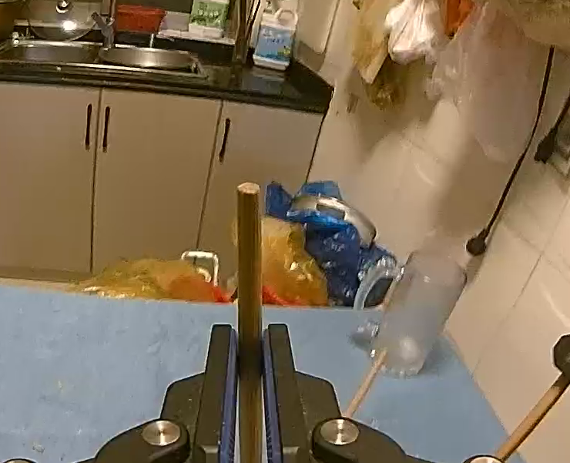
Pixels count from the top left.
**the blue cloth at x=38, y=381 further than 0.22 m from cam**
yes

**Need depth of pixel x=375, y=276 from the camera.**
About 0.578 m.

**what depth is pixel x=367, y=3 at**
About 1.109 m.

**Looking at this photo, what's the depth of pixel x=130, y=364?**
About 0.497 m.

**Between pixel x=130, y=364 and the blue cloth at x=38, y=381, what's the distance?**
About 0.107 m apart.

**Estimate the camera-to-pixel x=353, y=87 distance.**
1.310 m from the camera.

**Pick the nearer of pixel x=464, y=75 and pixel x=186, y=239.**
Pixel x=464, y=75, by the look of it.

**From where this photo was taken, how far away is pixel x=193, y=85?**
Its depth is about 1.342 m.

